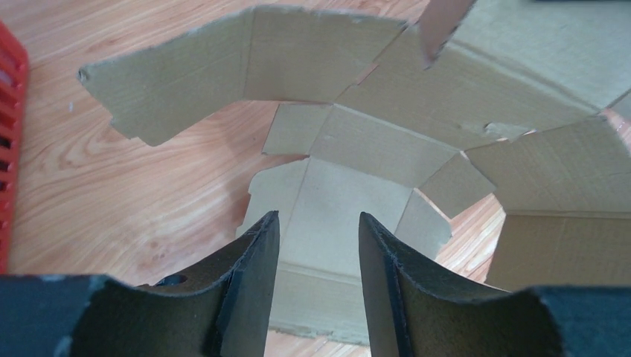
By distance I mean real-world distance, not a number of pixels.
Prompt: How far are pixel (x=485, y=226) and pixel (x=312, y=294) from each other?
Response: Just about 207 mm.

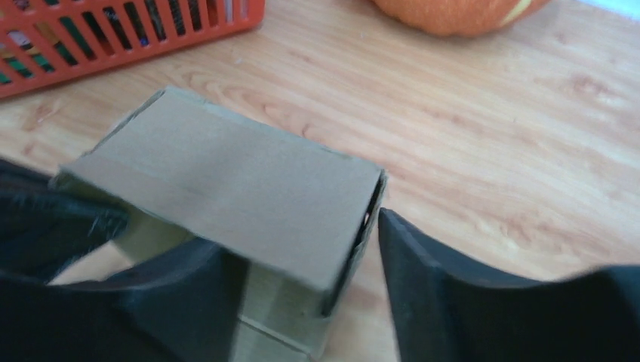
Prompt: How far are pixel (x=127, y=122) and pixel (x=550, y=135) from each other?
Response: Just about 326 mm.

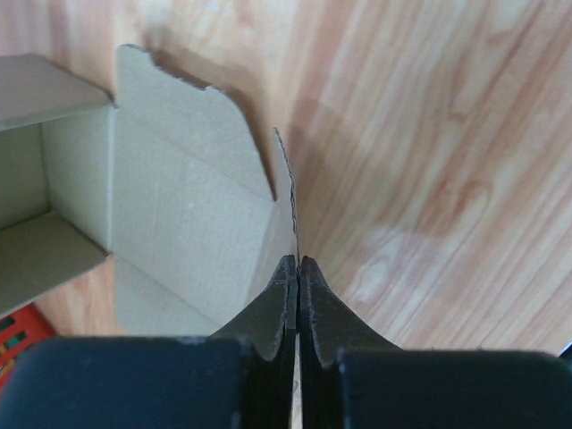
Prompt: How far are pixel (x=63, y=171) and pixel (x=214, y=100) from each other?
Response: Just about 130 mm.

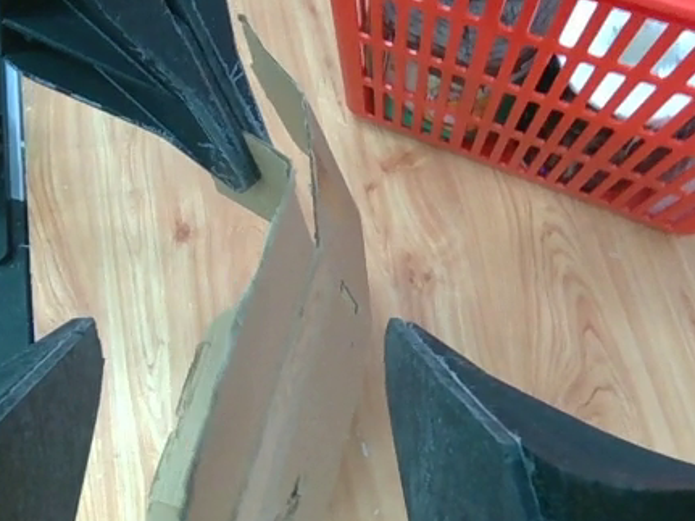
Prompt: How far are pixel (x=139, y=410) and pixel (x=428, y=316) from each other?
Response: Just about 205 mm.

